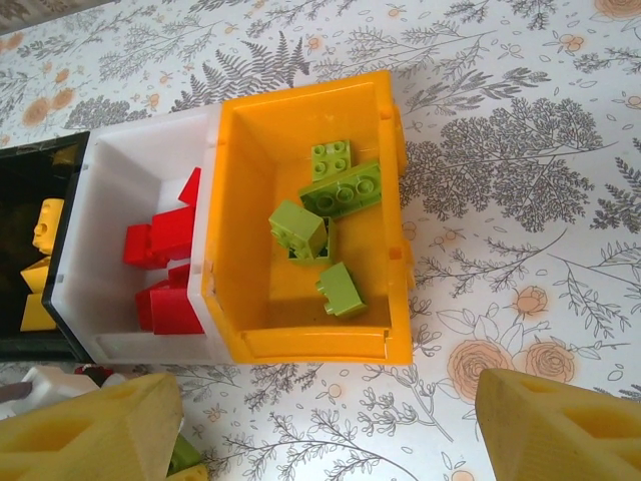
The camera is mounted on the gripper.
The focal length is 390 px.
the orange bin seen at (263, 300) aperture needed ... 0.120 m
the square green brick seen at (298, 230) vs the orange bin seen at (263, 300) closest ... the square green brick
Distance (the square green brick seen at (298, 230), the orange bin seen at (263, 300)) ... 0.072 m
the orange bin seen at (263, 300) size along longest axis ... 0.180 m
